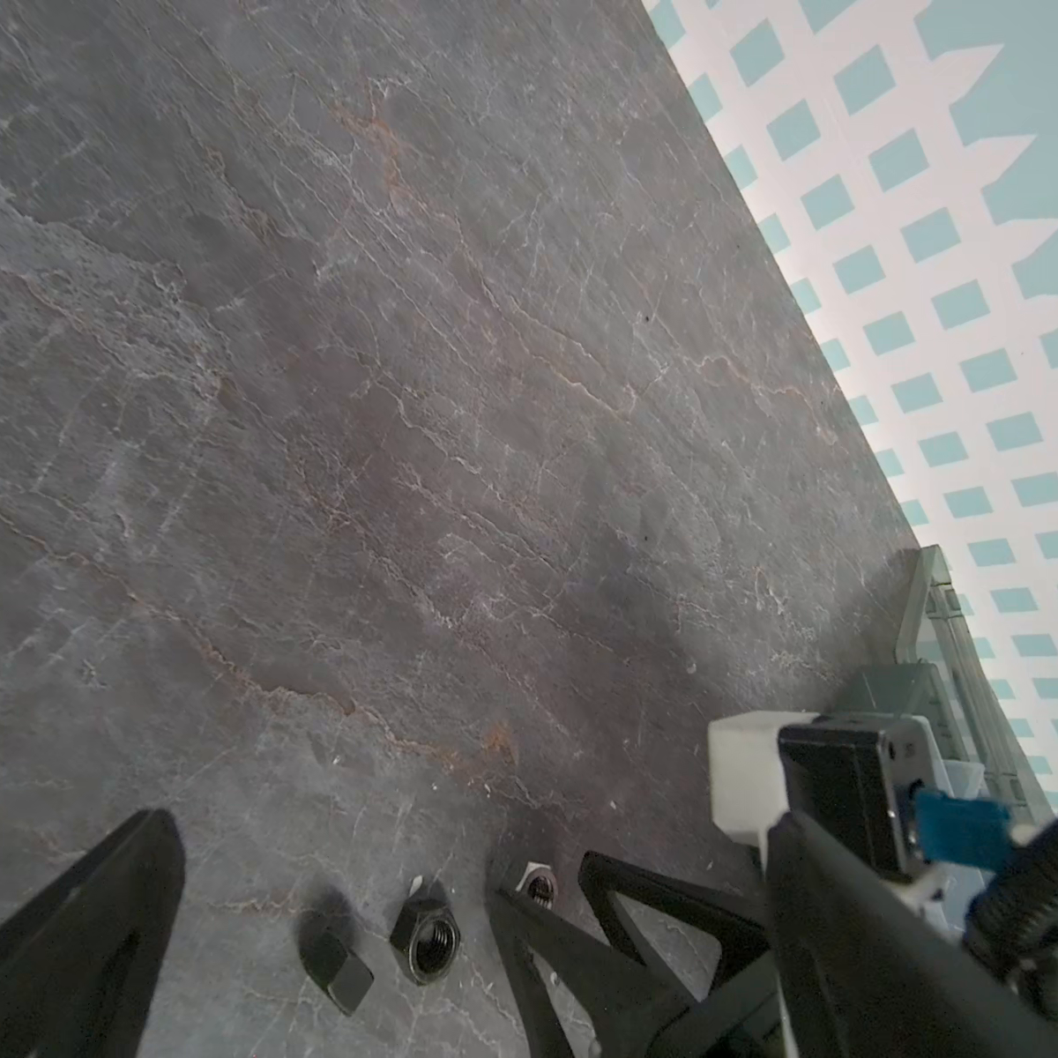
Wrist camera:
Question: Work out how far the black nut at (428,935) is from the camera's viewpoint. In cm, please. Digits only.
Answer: 20.8

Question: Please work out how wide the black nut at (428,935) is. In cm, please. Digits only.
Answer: 2.2

